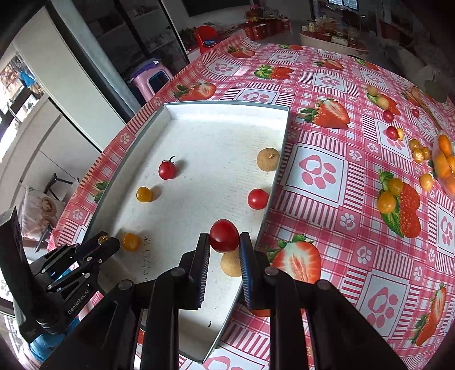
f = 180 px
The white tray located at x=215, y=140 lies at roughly 0.23 m from the camera.
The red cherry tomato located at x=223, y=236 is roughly 0.02 m across.
